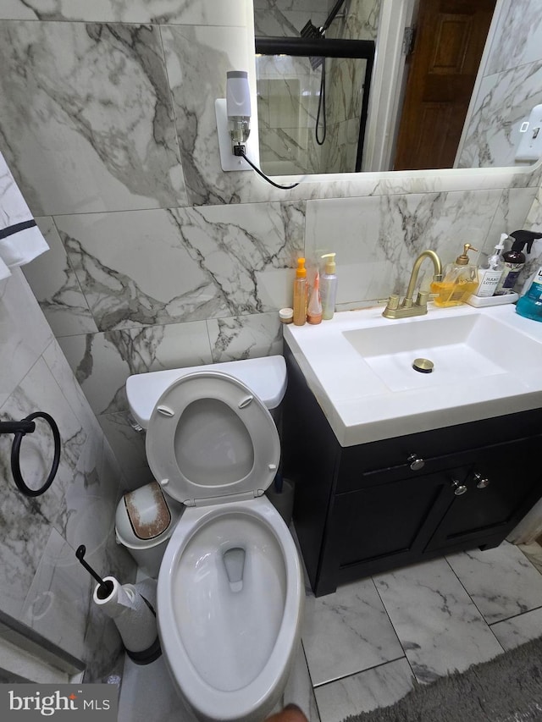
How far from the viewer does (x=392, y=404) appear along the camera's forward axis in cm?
70

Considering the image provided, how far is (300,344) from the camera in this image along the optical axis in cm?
93

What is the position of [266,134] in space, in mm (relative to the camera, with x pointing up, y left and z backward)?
(583, 12, -802)

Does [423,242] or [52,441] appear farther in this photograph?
[423,242]

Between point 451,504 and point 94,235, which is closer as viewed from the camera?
point 94,235

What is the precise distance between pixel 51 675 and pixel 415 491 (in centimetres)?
97

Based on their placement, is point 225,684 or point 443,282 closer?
point 225,684

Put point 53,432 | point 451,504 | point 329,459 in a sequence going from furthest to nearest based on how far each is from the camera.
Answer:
point 451,504 > point 329,459 > point 53,432

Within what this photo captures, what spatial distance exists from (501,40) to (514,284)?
2.35 feet

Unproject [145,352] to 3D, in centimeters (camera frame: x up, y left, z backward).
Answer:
(3, 41, -101)

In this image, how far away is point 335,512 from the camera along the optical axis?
84 centimetres

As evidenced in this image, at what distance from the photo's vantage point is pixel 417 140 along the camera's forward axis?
36.8 inches

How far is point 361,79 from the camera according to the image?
0.84 metres

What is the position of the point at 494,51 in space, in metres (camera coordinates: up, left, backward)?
(0.90, -0.65, -0.91)

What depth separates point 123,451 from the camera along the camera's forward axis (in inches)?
46.5

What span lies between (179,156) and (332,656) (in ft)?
5.03

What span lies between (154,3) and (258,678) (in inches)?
55.8

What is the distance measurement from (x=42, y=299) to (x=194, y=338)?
0.42 meters

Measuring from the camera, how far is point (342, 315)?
1074 millimetres

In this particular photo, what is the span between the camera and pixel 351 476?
2.50 feet

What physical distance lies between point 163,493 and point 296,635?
0.59 meters

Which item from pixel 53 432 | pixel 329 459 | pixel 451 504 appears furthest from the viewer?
pixel 451 504

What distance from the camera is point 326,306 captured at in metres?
1.02
